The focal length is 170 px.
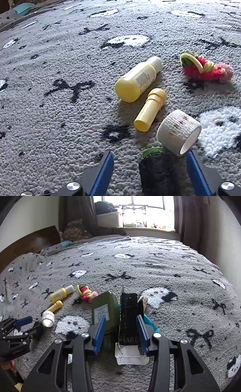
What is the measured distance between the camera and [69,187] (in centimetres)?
7.3

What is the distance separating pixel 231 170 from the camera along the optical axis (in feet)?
0.372

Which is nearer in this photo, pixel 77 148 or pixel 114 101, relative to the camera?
pixel 77 148

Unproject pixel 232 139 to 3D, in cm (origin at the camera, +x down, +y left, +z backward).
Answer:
(4.1, -11.2, -13.6)

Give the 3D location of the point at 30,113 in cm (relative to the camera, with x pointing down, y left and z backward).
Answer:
(1.9, 13.1, -21.5)

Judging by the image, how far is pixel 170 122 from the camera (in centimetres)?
12.8

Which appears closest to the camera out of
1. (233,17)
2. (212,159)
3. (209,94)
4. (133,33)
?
(212,159)

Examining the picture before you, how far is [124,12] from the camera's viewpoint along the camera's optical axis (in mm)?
462

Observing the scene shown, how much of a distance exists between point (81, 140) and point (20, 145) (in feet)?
0.288

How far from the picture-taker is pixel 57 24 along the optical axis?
20.21 inches

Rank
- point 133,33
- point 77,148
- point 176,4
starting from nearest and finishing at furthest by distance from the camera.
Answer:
1. point 77,148
2. point 133,33
3. point 176,4

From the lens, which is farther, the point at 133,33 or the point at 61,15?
the point at 61,15

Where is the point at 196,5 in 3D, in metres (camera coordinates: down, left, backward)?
(-0.326, -0.243, -0.470)

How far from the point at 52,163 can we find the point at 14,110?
13.3 cm

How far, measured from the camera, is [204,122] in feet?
0.516

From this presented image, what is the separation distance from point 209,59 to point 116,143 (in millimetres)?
199

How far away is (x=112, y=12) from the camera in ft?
1.603

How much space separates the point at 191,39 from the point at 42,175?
321 millimetres

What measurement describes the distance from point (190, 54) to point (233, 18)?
366 millimetres

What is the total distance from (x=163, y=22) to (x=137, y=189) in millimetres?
375

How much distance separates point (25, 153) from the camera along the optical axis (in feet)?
0.545

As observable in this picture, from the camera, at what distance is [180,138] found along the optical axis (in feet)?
0.389
